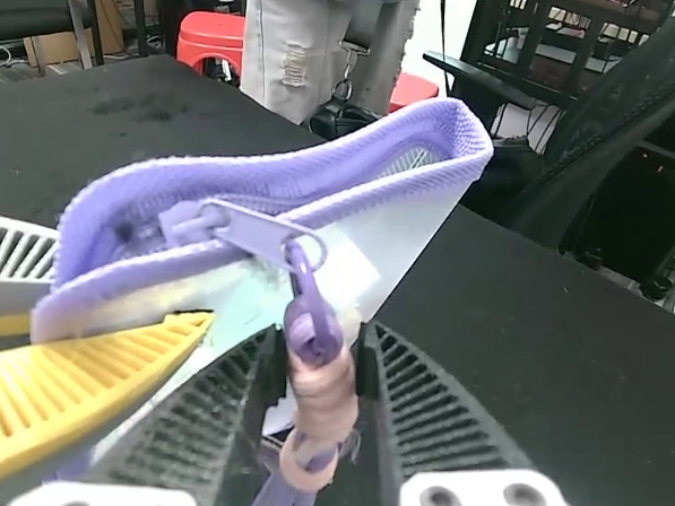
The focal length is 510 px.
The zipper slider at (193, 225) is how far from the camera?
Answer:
Roughly 12.6 centimetres from the viewpoint.
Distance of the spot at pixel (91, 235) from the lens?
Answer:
12.0 centimetres from the camera.
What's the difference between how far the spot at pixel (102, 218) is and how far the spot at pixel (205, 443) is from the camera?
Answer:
That's about 3.1 centimetres.
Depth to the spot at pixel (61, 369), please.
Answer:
It's roughly 11.4 centimetres from the lens.
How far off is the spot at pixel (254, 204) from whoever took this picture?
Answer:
Estimated at 13.5 centimetres.
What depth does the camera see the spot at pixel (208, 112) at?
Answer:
Around 55.2 centimetres.
